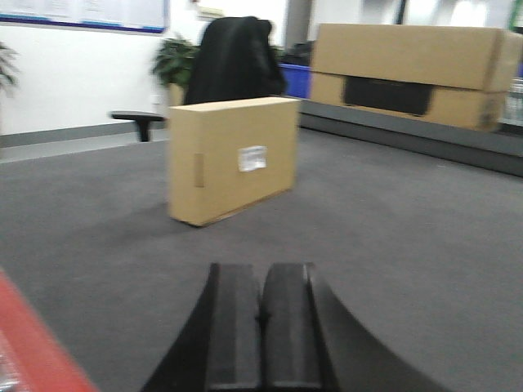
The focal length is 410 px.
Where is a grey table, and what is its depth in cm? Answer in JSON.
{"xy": [392, 221], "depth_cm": 60.0}
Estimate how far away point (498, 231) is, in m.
0.588
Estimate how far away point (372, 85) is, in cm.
110.5
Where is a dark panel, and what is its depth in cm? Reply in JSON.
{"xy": [388, 93], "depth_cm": 107.9}
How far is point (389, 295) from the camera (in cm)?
42.8
